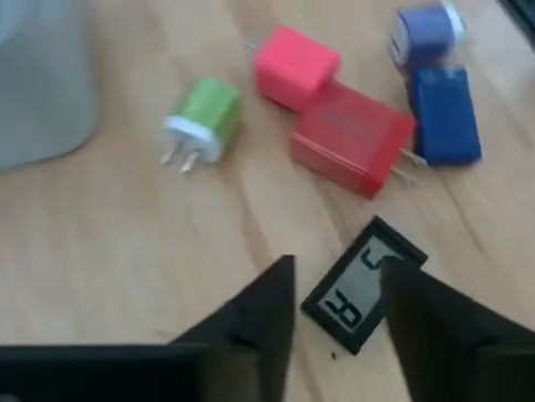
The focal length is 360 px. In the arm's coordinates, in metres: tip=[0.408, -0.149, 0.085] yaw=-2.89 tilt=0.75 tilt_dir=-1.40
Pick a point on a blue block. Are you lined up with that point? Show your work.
Blue block: at (443, 112)
Where the gripper would land, going straight down: (312, 302)
Gap right in the image ~ 0.080 m
Gap up in the image ~ 0.113 m
Image right, in the arm's axes = (cos(yaw), sin(yaw)) = (cos(-2.89), sin(-2.89)) = (-0.969, -0.249)
Image up, in the arm's axes = (-sin(yaw), cos(yaw)) = (0.249, -0.969)
Move = gap right * image right + gap up * image up = 0.080 * (-0.969, -0.249) + 0.113 * (0.249, -0.969) = (-0.049, -0.129) m
Target = tip + move = (0.408, -0.149) + (-0.049, -0.129) = (0.359, -0.278) m
Length of the move = sqrt((-0.049)**2 + (-0.129)**2) = 0.138 m
Lined up (within 0.02 m)? 0.138 >= 0.02, so no
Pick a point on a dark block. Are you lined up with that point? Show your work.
Dark block: at (362, 293)
Where the gripper would land, going straight down: (312, 302)
Gap right in the image ~ 0.025 m
Gap up in the image ~ 0.005 m
Image right, in the arm's axes = (cos(yaw), sin(yaw)) = (cos(-2.89), sin(-2.89)) = (-0.969, -0.249)
Image up, in the arm's axes = (-sin(yaw), cos(yaw)) = (0.249, -0.969)
Move = gap right * image right + gap up * image up = 0.025 * (-0.969, -0.249) + 0.005 * (0.249, -0.969) = (-0.023, -0.011) m
Target = tip + move = (0.408, -0.149) + (-0.023, -0.011) = (0.385, -0.160) m
Length of the move = sqrt((-0.023)**2 + (-0.011)**2) = 0.025 m
Lined up (within 0.02 m)? 0.025 >= 0.02, so no
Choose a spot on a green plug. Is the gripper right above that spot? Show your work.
Green plug: at (203, 117)
Where the gripper would land, going straight down: (312, 302)
Gap right in the image ~ -0.061 m
Gap up in the image ~ 0.093 m
Image right, in the arm's axes = (cos(yaw), sin(yaw)) = (cos(-2.89), sin(-2.89)) = (-0.969, -0.249)
Image up, in the arm's axes = (-sin(yaw), cos(yaw)) = (0.249, -0.969)
Move = gap right * image right + gap up * image up = -0.061 * (-0.969, -0.249) + 0.093 * (0.249, -0.969) = (0.082, -0.075) m
Target = tip + move = (0.408, -0.149) + (0.082, -0.075) = (0.490, -0.224) m
Length of the move = sqrt(0.082**2 + (-0.075)**2) = 0.111 m
Lined up (within 0.02 m)? 0.111 >= 0.02, so no
